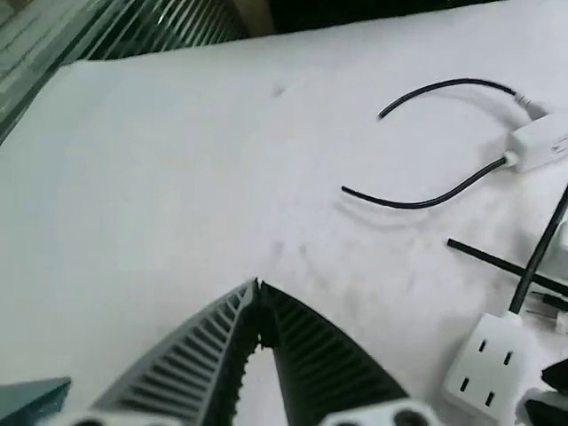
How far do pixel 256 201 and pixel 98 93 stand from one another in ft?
1.325

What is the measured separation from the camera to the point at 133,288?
0.339m

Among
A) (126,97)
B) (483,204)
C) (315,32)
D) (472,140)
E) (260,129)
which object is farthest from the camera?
(126,97)

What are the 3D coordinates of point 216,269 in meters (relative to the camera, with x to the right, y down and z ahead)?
(-0.056, 0.045, 0.323)

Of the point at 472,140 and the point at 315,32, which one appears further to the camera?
the point at 315,32

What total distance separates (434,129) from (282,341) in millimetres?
284

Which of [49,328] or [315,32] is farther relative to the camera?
[315,32]

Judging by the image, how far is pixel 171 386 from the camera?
0.084 metres

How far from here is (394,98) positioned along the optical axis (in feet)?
1.248

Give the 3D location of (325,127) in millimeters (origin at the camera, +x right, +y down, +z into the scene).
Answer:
(38, -83, 388)

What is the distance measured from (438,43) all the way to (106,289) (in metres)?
0.396

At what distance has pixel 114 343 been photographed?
31.0 centimetres

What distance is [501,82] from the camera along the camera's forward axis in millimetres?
344

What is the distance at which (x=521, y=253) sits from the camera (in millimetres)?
249

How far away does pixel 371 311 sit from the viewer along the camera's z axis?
257 mm

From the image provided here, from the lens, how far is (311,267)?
0.963 feet

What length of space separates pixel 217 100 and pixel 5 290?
0.988ft
